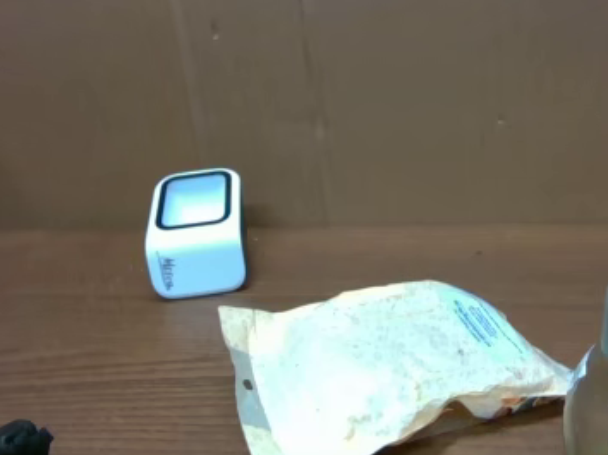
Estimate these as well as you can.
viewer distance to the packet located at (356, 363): 340 mm
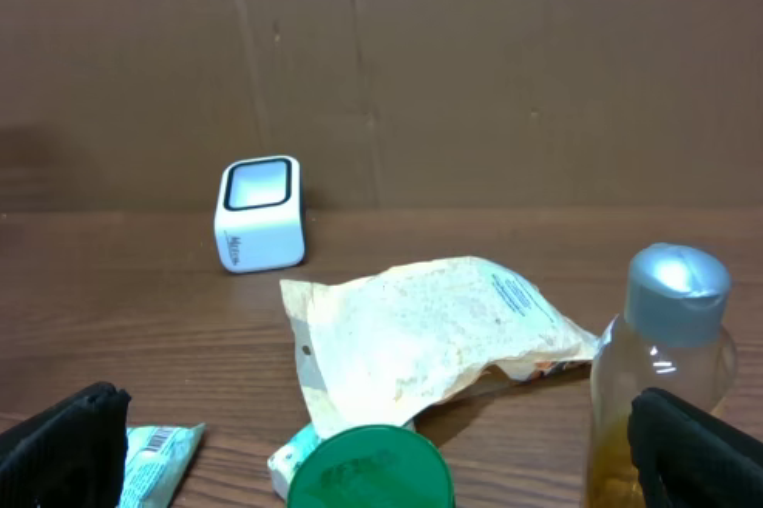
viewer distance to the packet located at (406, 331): 340 mm
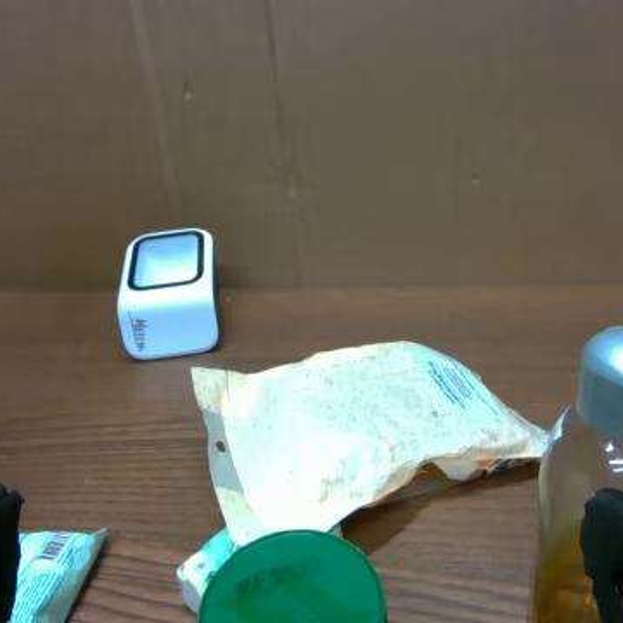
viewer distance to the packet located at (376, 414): 349 mm
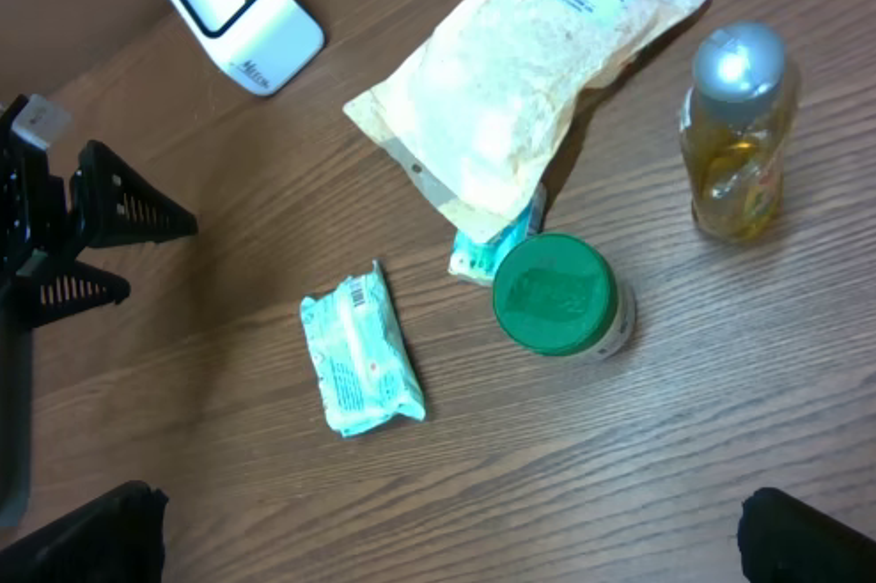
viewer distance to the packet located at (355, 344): 427 mm
